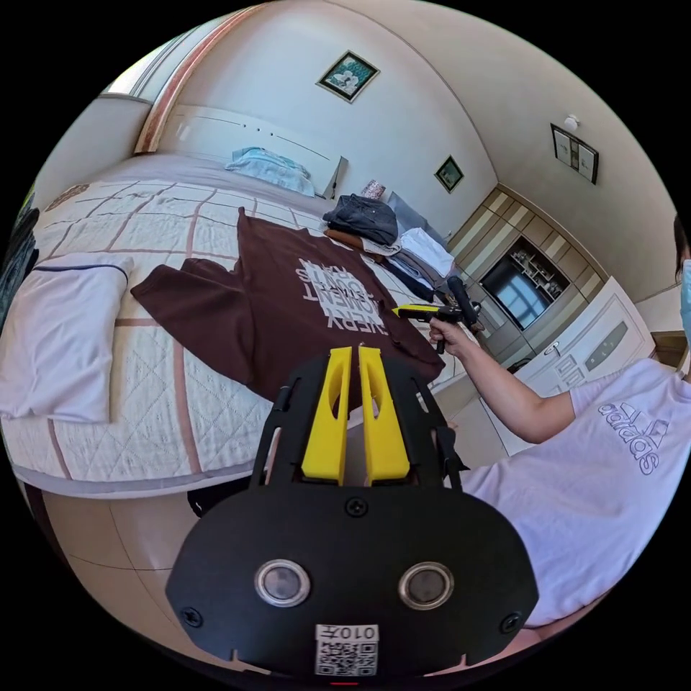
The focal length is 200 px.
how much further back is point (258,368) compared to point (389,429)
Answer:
Roughly 14.7 cm.
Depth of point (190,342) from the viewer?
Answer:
Roughly 18.9 cm.
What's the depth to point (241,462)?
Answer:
Roughly 19.9 cm.
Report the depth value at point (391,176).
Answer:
Roughly 197.0 cm.
